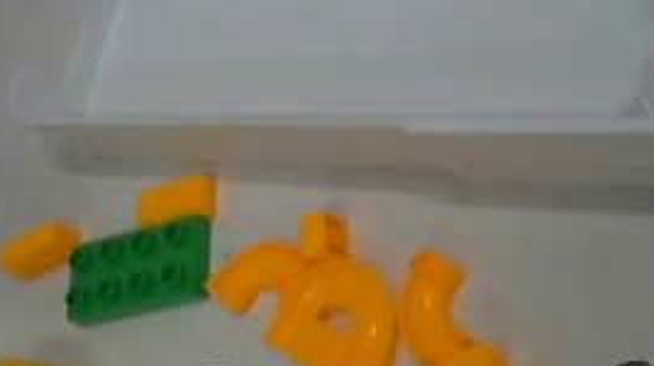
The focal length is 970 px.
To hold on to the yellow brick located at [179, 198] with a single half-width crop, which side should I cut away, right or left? right
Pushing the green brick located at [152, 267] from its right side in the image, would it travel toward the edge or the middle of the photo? the edge
